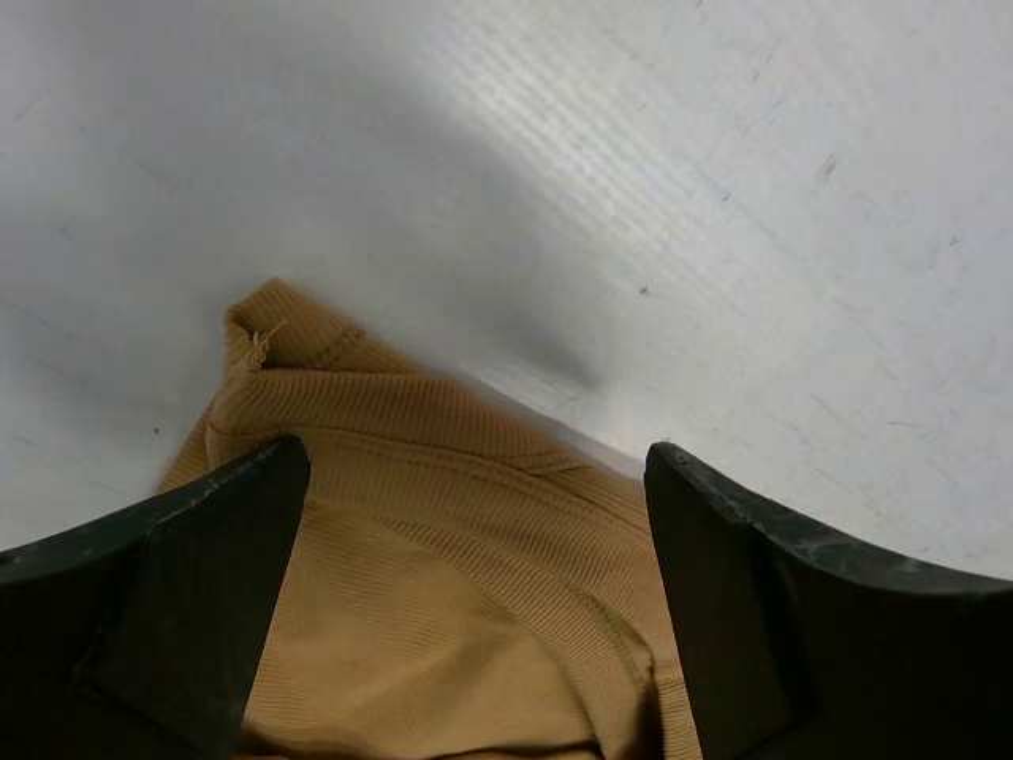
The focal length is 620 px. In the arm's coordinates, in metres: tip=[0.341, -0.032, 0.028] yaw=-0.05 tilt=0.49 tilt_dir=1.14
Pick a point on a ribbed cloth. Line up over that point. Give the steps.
Ribbed cloth: pixel (472, 610)
Spot straight below the gripper: (468, 442)
Gap right in the image ≈ 0.001 m
Gap up in the image ≈ -0.064 m
Image right, in the arm's axes = (cos(yaw), sin(yaw)) = (cos(-0.05), sin(-0.05)) = (0.999, -0.050)
Image up, in the arm's axes = (-sin(yaw), cos(yaw)) = (0.050, 0.999)
Move = gap right · image right + gap up · image up = 0.001 · (0.999, -0.050) + (-0.064) · (0.050, 0.999) = (-0.002, -0.064) m
Goal = tip + move = (0.341, -0.032) + (-0.002, -0.064) = (0.339, -0.096) m
Length of the move = √((-0.002)² + (-0.064)²) = 0.064 m
Lined up to begin with (within 0.02 m)? 0.064 ≥ 0.02, so no
